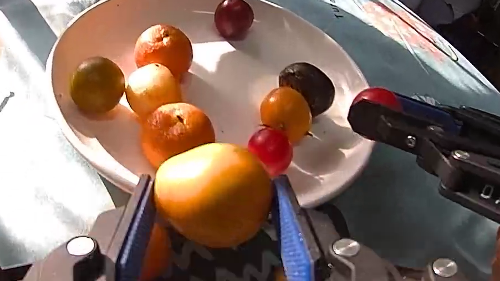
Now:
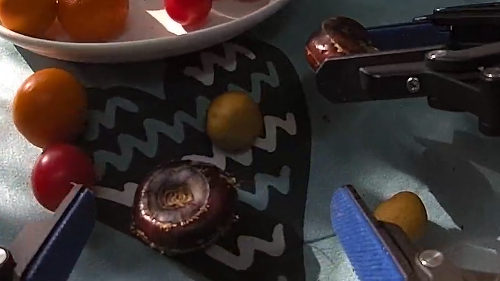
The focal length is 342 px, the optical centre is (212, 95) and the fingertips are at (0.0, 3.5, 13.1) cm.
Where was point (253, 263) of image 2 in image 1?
out of view
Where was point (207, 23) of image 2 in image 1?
[283, 177]
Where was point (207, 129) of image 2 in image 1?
out of view
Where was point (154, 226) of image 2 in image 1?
out of view
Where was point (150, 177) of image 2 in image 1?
out of view
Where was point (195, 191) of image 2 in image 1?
out of view
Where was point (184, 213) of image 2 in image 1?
out of view
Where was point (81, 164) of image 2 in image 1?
out of view
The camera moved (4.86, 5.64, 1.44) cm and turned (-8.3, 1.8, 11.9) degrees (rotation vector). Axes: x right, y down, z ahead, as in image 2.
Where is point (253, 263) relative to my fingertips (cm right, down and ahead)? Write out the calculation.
Same point in image 1: out of view, so can't triangulate
Depth by eye ≈ 12.9 cm
Right of the camera ≈ 1.7 cm
Down from the camera ≈ 7.0 cm
Offset = (right, down, depth) - fingertips = (1.7, 7.0, 12.9) - (0.0, 3.5, 13.1) = (1.7, 3.5, -0.2) cm
Is that point where the fingertips would close? no
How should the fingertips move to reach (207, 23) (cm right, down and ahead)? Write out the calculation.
Same point in image 1: (283, 177)
Lens distortion: small
Without the rotation = (283, 177) rotated by (8.3, -1.8, -11.9) degrees = (280, 111)
Parallax in y = 111 - 23 = 88 px
Pixels from centre = 111 - 95 = 16 px
Depth = (focal length · move down - pixels from centre · move ahead) / parallax = (342 · 5.64 - 16 · 1.44) / 88 = (1928.88 - 23.04) / 88 = 1905.84 / 88 = 21.7 cm
Right of the camera = (x - centre x) · depth / focal length = (207 - 212) · 21.7 / 342 = -0.3 cm
Down from the camera = (y - centre y) · depth / focal length = (23 - 95) · 21.7 / 342 = -4.6 cm
Offset = (right, down, depth) - fingertips = (-0.3, -4.6, 21.7) - (0.0, 3.5, 13.1) = (-0.3, -8.1, 8.6) cm
Is that point where the fingertips would close? no
